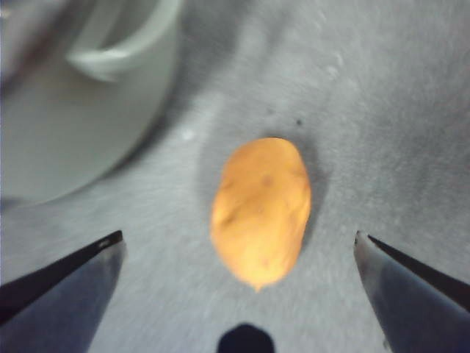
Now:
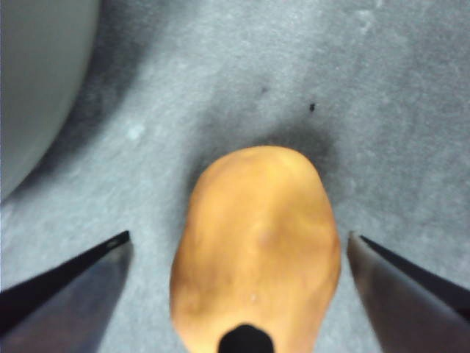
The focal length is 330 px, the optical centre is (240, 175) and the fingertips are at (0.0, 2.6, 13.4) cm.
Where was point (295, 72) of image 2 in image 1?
[288, 101]
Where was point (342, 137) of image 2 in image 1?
[317, 141]
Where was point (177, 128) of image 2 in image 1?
[214, 133]
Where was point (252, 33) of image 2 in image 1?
[263, 79]
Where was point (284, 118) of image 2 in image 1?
[281, 128]
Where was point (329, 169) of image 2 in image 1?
[309, 160]
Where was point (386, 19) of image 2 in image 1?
[344, 72]
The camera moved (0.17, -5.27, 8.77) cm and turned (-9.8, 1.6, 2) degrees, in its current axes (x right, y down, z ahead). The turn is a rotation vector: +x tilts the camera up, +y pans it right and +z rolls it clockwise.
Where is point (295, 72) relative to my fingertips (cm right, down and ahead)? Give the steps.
Match in image 1: (288, 101)
Lens distortion: small
Without the rotation = (288, 101) rotated by (9.8, -1.6, -2) degrees = (277, 38)
Parallax in y = 38 − 72 = -34 px
Pixels from centre = 38 − 175 = -137 px
Depth = (focal length × move down − pixels from centre × move ahead) / parallax = (330 × (-5.27) − (-137) × 8.77) / (-34) = (-1739.1 − (-1201.49)) / (-34) = -537.61 / (-34) = 15.8 cm
Right of the camera = (x − centre x) × depth / focal length = (295 − 240) × 15.8 / 330 = 2.6 cm
Down from the camera = (y − centre y) × depth / focal length = (72 − 175) × 15.8 / 330 = -4.9 cm
Offset = (right, down, depth) − fingertips = (2.6, -4.9, 15.8) − (0.0, 2.6, 13.4) = (2.6, -7.5, 2.4) cm
Would the fingertips close on that exact spot? no
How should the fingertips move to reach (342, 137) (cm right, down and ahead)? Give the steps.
Match in image 1: (317, 141)
Lens distortion: small
Without the rotation = (317, 141) rotated by (9.8, -1.6, -2) degrees = (307, 80)
Parallax in y = 80 − 137 = -57 px
Pixels from centre = 80 − 175 = -95 px
Depth = (focal length × move down − pixels from centre × move ahead) / parallax = (330 × (-5.27) − (-95) × 8.77) / (-57) = (-1739.1 − (-833.15)) / (-57) = -905.95 / (-57) = 15.9 cm
Right of the camera = (x − centre x) × depth / focal length = (342 − 240) × 15.9 / 330 = 4.9 cm
Down from the camera = (y − centre y) × depth / focal length = (137 − 175) × 15.9 / 330 = -1.8 cm
Offset = (right, down, depth) − fingertips = (4.9, -1.8, 15.9) − (0.0, 2.6, 13.4) = (4.9, -4.4, 2.5) cm
Would the fingertips close on that exact spot? no
